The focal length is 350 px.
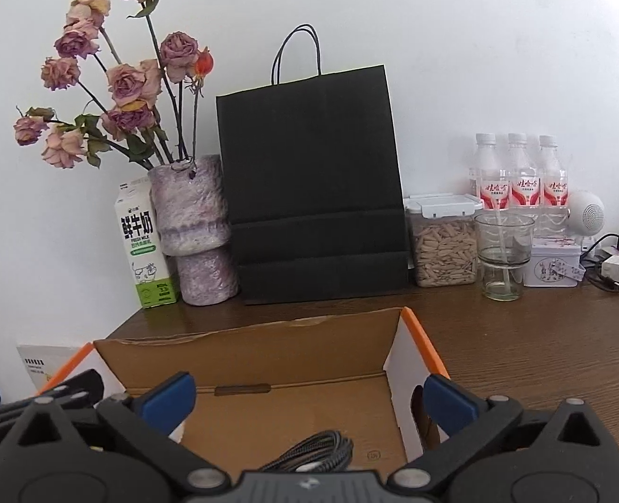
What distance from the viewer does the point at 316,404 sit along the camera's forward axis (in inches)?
11.61

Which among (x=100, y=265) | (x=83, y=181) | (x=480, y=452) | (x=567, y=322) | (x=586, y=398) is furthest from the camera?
(x=100, y=265)

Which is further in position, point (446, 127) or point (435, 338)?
point (446, 127)

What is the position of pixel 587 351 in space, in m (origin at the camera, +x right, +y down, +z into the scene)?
(0.305, 0.098, 0.282)

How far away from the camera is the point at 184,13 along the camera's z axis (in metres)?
0.536

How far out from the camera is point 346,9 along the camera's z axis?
50.4 cm

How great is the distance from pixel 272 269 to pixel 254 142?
0.193m

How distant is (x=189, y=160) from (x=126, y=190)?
167 mm

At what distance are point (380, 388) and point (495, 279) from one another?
10.02 inches

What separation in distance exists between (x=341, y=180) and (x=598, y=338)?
1.298 ft

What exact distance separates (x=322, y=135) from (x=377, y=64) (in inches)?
7.48

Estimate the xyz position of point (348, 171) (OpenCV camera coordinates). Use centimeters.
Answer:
(5.4, -11.1, 47.7)

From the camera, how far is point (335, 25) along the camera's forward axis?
0.516 metres

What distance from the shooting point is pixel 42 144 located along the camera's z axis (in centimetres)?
66.3

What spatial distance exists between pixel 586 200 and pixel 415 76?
1.200 ft

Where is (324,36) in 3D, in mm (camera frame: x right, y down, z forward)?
(25, -374, 525)

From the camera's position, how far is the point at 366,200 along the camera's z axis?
1.579ft

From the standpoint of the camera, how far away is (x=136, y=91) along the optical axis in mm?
395

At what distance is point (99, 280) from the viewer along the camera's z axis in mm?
738

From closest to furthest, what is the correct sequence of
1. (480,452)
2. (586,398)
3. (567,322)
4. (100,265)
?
1. (480,452)
2. (586,398)
3. (567,322)
4. (100,265)

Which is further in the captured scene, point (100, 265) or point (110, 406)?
point (100, 265)

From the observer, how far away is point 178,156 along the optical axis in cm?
51.6

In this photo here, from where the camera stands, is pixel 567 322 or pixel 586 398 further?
pixel 567 322
